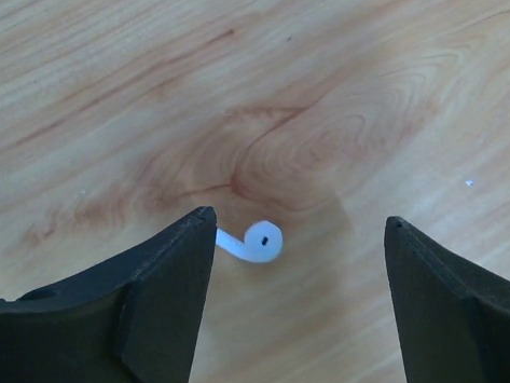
**Question:** Is the white earbud less than 1.5 cm from the gripper's fingertips? Answer yes or no.
**Answer:** No

